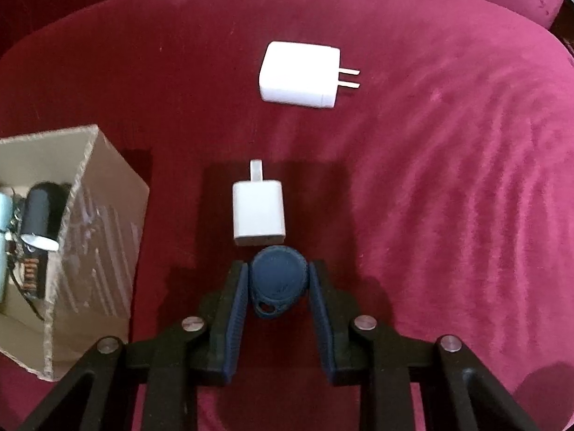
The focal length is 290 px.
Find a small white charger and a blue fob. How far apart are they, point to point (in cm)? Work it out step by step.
Small white charger: pixel (257, 213), depth ≈ 14.5 cm
Blue fob: pixel (277, 280), depth ≈ 11.7 cm
Gap across the image ≈ 2.8 cm
Depth gap = 14.5 − 11.7 = 2.8 cm
Straight-line distance = √(gap across the image² + depth gap²) = √(2.8² + 2.8²) = 4.0 cm
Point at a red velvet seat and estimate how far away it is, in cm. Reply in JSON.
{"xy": [469, 173], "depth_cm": 17.3}
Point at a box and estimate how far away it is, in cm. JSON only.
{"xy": [107, 217], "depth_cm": 12.5}
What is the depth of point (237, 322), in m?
0.085
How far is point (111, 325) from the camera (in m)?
0.120
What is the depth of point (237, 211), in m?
0.146
